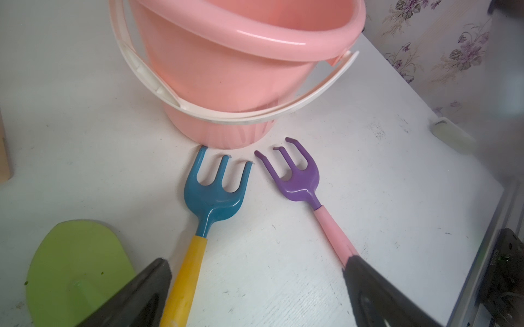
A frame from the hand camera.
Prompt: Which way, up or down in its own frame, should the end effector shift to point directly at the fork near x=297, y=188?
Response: The gripper should go down.

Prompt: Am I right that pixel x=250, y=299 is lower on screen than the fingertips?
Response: Yes.

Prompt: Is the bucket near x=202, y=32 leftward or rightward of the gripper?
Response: I'm going with left.

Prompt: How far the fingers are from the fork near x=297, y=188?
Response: Around 0.173 metres to the fork near x=297, y=188.

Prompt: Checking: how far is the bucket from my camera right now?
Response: 0.098 metres or so.

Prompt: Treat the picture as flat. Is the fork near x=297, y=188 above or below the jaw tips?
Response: The fork near x=297, y=188 appears above the jaw tips in the picture.

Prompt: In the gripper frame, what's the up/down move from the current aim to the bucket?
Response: I'd say 0.101 metres up.

